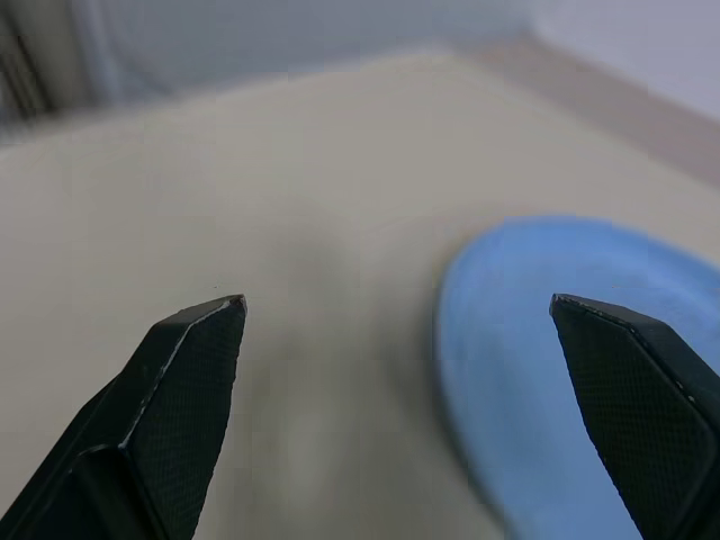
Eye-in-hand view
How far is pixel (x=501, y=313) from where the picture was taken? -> 19.6 centimeters from the camera.
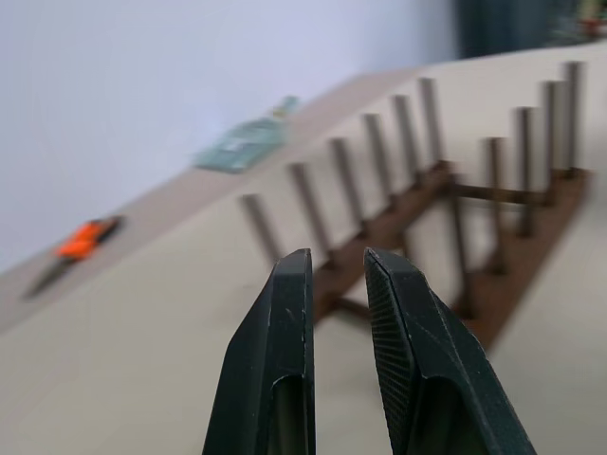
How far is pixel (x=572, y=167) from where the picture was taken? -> 27.1 centimeters from the camera.
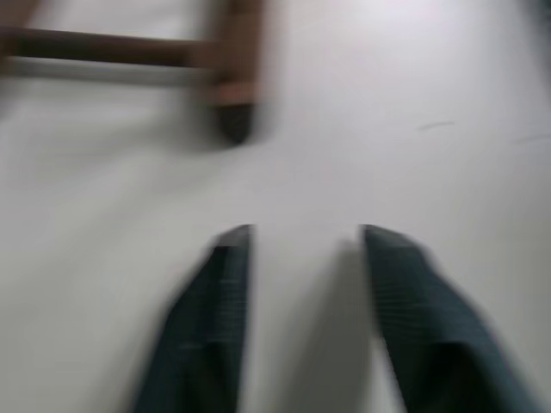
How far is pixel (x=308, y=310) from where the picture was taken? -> 9.5 centimeters from the camera.
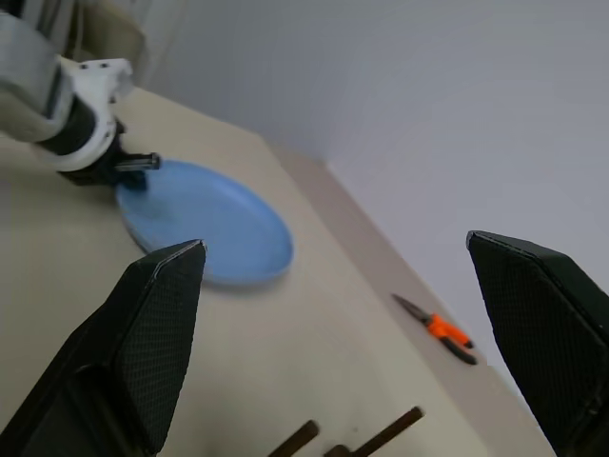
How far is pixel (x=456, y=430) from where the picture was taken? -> 41.7 centimeters from the camera.
